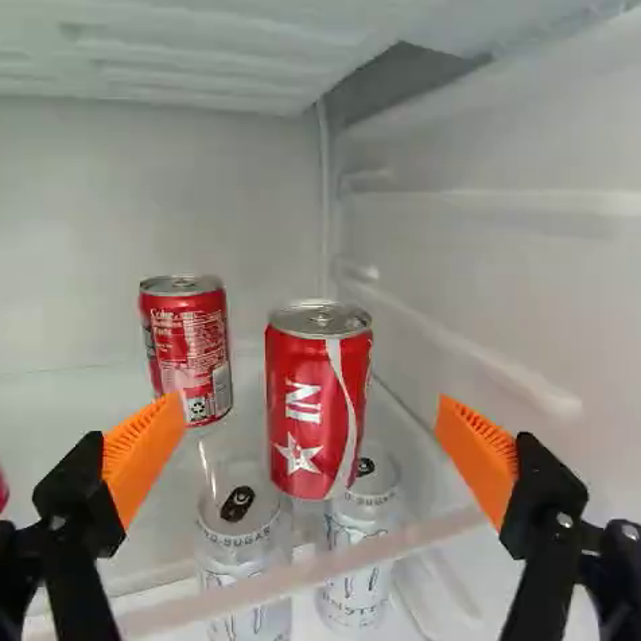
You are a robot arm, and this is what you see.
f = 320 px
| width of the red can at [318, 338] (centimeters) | 5.1 |
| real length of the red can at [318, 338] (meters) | 0.112 |
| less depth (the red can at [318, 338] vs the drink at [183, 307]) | red can |
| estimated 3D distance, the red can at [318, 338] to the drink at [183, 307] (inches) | 4.0 |
